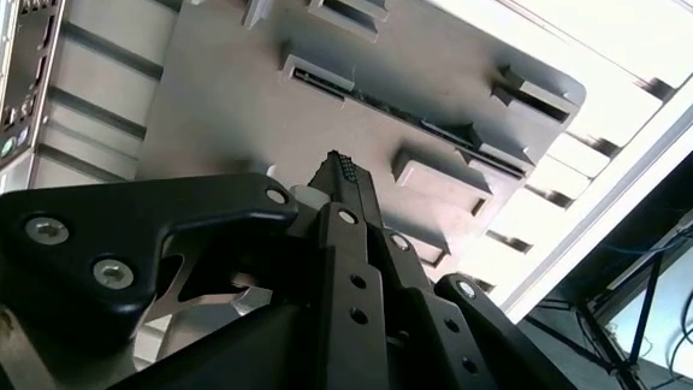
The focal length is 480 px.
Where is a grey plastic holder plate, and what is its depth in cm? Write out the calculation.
Location: (344, 64)
Edges: (171, 42), (534, 162)
Apparent size = sqrt((534 - 171)^2 + (162 - 42)^2) = 382 px
True size ≈ 20.7 cm
Depth = focal length * true size / apparent size = 480 * 20.7 / 382 = 26.0 cm
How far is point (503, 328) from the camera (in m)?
0.109
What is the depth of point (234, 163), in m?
0.288
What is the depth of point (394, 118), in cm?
24.8
